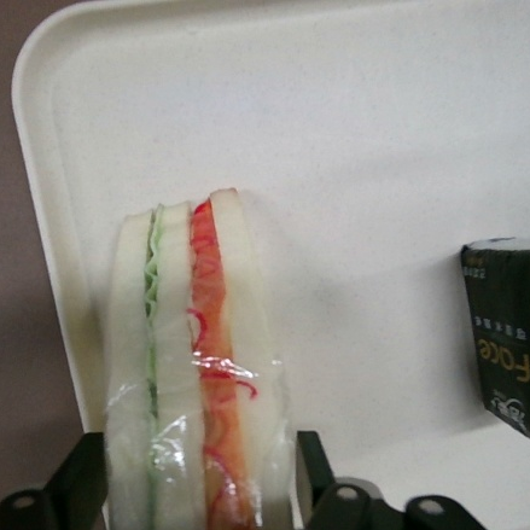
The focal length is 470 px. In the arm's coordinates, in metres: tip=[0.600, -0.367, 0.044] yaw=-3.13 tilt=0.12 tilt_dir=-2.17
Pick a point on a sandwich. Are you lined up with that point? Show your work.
Sandwich: pixel (197, 386)
Spot straight below the gripper: (231, 445)
Offset right in the picture ≈ -0.010 m
Offset up in the picture ≈ 0.027 m
Picture right, in the arm's axes = (cos(yaw), sin(yaw)) = (cos(-3.13), sin(-3.13)) = (-1.000, -0.012)
Picture up, in the arm's axes = (-sin(yaw), cos(yaw)) = (0.012, -1.000)
Move = offset right · picture right + offset up · picture up = -0.010 · (-1.000, -0.012) + 0.027 · (0.012, -1.000) = (0.010, -0.027) m
Goal = tip + move = (0.600, -0.367) + (0.010, -0.027) = (0.610, -0.394) m
Distance to move = √(0.010² + (-0.027)²) = 0.029 m
Lined up (within 0.02 m)? 0.029 ≥ 0.02, so no
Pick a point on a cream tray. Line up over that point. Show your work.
Cream tray: pixel (384, 121)
Spot straight below the gripper: (231, 445)
Offset right in the picture ≈ 0.065 m
Offset up in the picture ≈ 0.121 m
Picture right, in the arm's axes = (cos(yaw), sin(yaw)) = (cos(-3.13), sin(-3.13)) = (-1.000, -0.012)
Picture up, in the arm's axes = (-sin(yaw), cos(yaw)) = (0.012, -1.000)
Move = offset right · picture right + offset up · picture up = 0.065 · (-1.000, -0.012) + 0.121 · (0.012, -1.000) = (-0.064, -0.122) m
Goal = tip + move = (0.600, -0.367) + (-0.064, -0.122) = (0.536, -0.489) m
Distance to move = √((-0.064)² + (-0.122)²) = 0.138 m
Lined up to begin with (within 0.02 m)? 0.138 ≥ 0.02, so no
